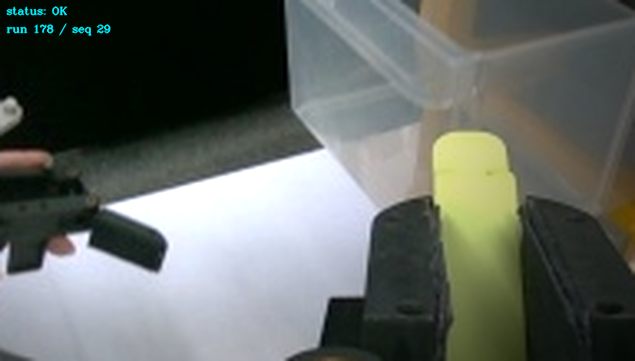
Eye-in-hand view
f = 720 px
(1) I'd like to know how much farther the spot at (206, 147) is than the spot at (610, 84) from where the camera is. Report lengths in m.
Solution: 1.363 metres.
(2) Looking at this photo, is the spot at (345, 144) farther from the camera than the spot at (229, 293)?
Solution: No.
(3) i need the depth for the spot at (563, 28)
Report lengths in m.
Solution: 0.237 metres.
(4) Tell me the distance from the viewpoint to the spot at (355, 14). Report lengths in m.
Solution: 0.210 metres.
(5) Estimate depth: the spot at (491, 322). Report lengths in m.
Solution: 0.087 metres.
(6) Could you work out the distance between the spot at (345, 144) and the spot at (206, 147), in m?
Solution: 1.329 metres.
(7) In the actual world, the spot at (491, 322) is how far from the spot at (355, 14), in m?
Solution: 0.140 metres.
